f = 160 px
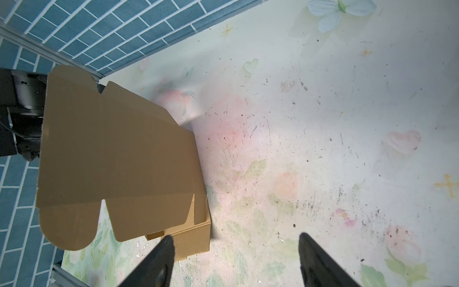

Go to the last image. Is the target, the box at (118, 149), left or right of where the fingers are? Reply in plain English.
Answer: The box at (118, 149)? left.
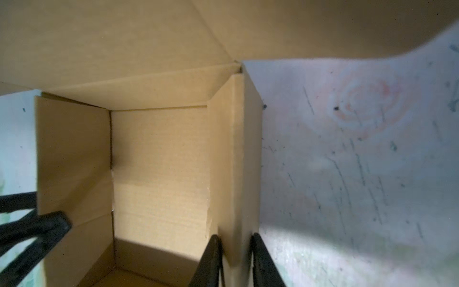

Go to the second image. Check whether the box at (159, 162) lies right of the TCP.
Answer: No.
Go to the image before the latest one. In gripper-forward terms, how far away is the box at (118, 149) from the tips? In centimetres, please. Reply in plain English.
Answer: Something like 13.7 centimetres.
